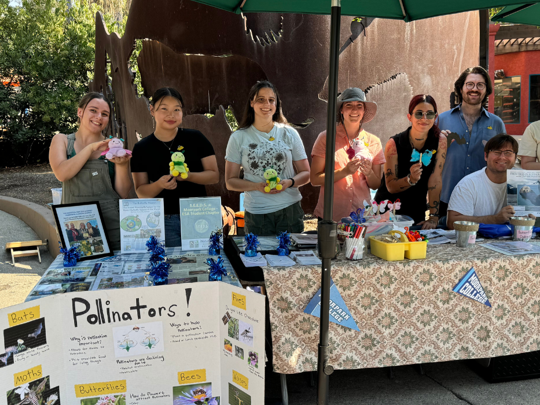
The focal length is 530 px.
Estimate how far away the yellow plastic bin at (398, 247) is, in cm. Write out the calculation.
Edges: (370, 247), (427, 243)
True size ~ 31.4 cm
Apparent size = sqrt((427 - 370)**2 + (247 - 243)**2) = 57 px
Distance = focal length * true size / apparent size = 530 * 31.4 / 57 = 292.0 cm
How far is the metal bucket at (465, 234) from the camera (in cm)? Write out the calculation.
Edges: (466, 220), (466, 247)
True size ~ 16.3 cm
Apparent size = 247 - 220 = 27 px
Distance = focal length * true size / apparent size = 530 * 16.3 / 27 = 320.0 cm
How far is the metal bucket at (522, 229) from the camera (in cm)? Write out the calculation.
Edges: (528, 214), (528, 241)
True size ~ 17.5 cm
Apparent size = 241 - 214 = 27 px
Distance = focal length * true size / apparent size = 530 * 17.5 / 27 = 343.5 cm
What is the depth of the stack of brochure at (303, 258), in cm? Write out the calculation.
Edges: (289, 255), (321, 263)
True size ~ 18.4 cm
Apparent size = sqrt((321 - 289)**2 + (263 - 255)**2) = 33 px
Distance = focal length * true size / apparent size = 530 * 18.4 / 33 = 295.5 cm
